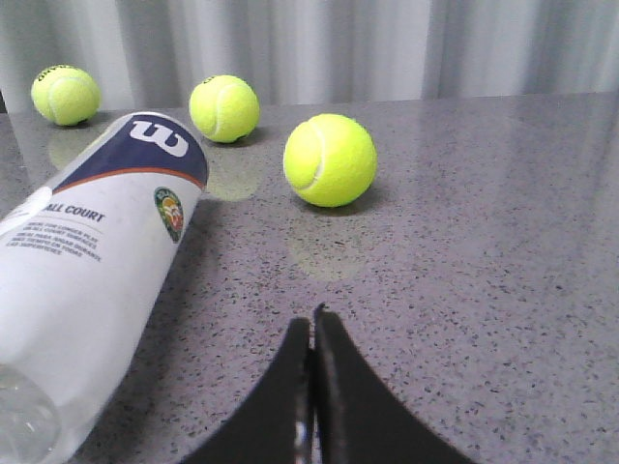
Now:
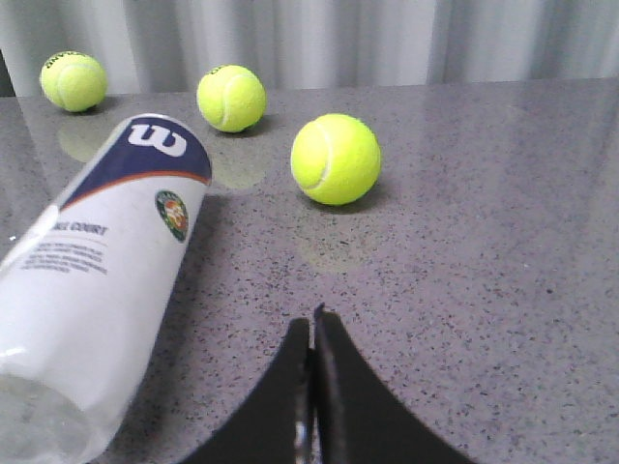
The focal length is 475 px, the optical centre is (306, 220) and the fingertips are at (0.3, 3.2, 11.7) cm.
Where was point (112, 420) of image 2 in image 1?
[88, 421]
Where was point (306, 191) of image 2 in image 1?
[299, 193]
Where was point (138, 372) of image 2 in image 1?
[122, 368]
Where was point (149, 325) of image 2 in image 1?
[137, 319]
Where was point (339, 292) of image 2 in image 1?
[334, 290]
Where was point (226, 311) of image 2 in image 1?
[211, 310]
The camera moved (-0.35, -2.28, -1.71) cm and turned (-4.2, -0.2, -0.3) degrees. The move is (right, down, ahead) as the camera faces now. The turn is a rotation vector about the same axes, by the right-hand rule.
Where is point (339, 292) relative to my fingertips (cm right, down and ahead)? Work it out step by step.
Match in image 1: (334, 290)
Lens distortion: small
Corrected for the turn = (334, 290) rotated by (4.2, 0.2, 0.3) degrees = (335, 255)
Shift in y = 255 - 292 = -37 px
Pixels from centre = 255 - 220 = 35 px
Depth = (focal length · move down - pixels from centre · move ahead) / shift = (475 · (-2.28) - 35 · (-1.71)) / (-37) = (-1083 - (-59.85)) / (-37) = -1023.15 / (-37) = 27.7 cm
Right of the camera = (x - centre x) · depth / focal length = (339 - 306) · 27.7 / 475 = 1.9 cm
Down from the camera = (y - centre y) · depth / focal length = (292 - 220) · 27.7 / 475 = 4.2 cm
From the fingertips = (right, down, depth) - fingertips = (1.9, 4.2, 27.7) - (0.3, 3.2, 11.7) = (1.6, 1.0, 16.0) cm
Would the fingertips close on that exact spot? no
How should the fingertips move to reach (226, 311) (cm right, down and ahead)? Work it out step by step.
Match in image 1: (211, 310)
Lens distortion: small
Corrected for the turn = (211, 310) rotated by (4.2, 0.2, 0.3) degrees = (213, 274)
Shift in y = 274 - 311 = -37 px
Pixels from centre = 274 - 220 = 54 px
Depth = (focal length · move down - pixels from centre · move ahead) / shift = (475 · (-2.28) - 54 · (-1.71)) / (-37) = (-1083 - (-92.34)) / (-37) = -990.66 / (-37) = 26.8 cm
Right of the camera = (x - centre x) · depth / focal length = (226 - 306) · 26.8 / 475 = -4.5 cm
Down from the camera = (y - centre y) · depth / focal length = (311 - 220) · 26.8 / 475 = 5.1 cm
From the fingertips = (right, down, depth) - fingertips = (-4.5, 5.1, 26.8) - (0.3, 3.2, 11.7) = (-4.8, 1.9, 15.1) cm
Would the fingertips close on that exact spot? no
